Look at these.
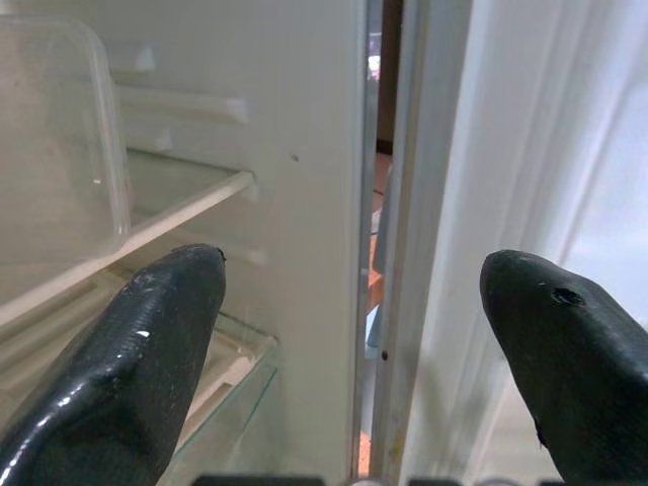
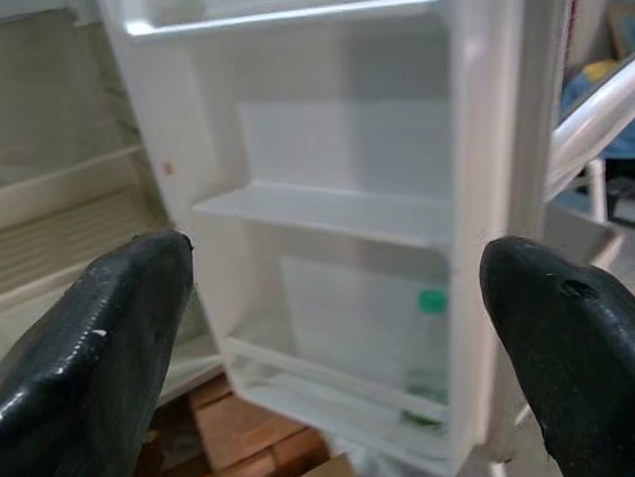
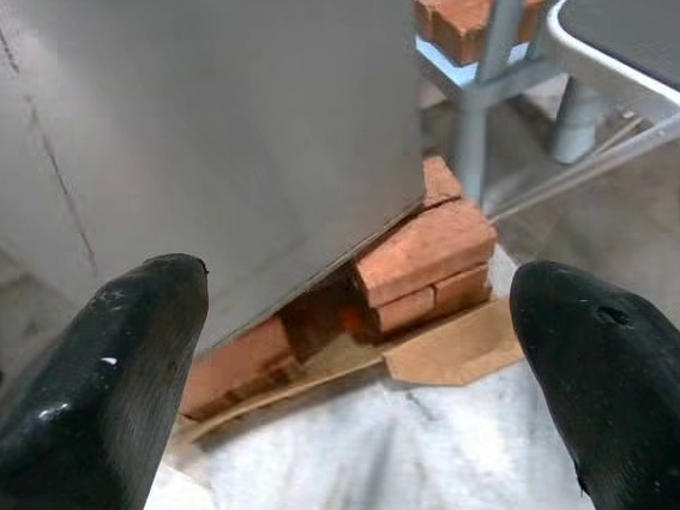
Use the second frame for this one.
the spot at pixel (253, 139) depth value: 534 millimetres
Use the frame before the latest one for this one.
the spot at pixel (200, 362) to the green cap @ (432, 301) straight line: 529 millimetres
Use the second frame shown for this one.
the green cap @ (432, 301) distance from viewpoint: 513 millimetres
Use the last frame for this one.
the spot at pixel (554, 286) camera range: 87 millimetres
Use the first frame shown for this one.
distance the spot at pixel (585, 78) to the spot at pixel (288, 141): 181 millimetres
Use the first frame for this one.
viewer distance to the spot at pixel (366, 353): 375 millimetres
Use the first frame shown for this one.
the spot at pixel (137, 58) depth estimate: 308 millimetres
